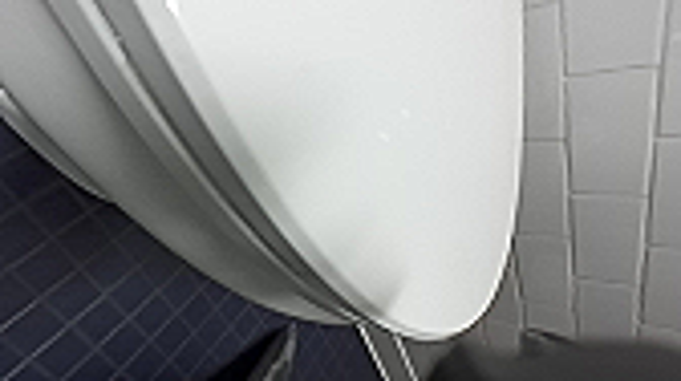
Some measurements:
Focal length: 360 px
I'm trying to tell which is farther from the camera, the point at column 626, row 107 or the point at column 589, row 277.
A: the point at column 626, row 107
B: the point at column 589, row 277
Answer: B
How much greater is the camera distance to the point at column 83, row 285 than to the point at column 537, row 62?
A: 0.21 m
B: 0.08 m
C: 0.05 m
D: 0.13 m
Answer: B
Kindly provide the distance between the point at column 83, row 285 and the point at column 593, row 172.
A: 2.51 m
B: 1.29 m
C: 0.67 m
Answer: C
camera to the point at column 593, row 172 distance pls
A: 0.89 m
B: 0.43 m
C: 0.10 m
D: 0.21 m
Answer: B
